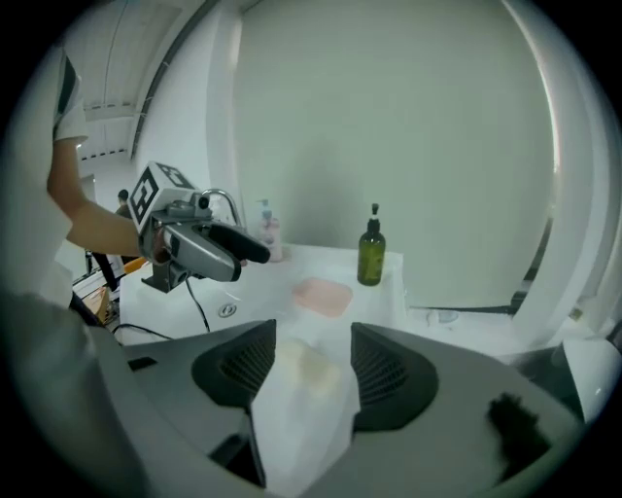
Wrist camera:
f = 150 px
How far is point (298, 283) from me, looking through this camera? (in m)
0.378
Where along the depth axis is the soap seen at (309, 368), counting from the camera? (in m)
0.169
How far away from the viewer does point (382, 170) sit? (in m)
0.446
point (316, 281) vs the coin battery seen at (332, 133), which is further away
not in the image
